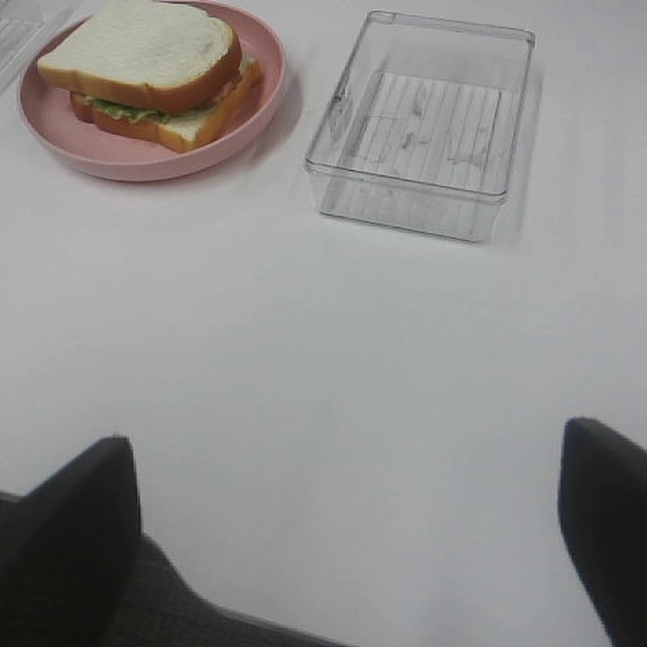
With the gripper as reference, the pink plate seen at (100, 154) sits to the left.
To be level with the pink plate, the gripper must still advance 41.3 cm.
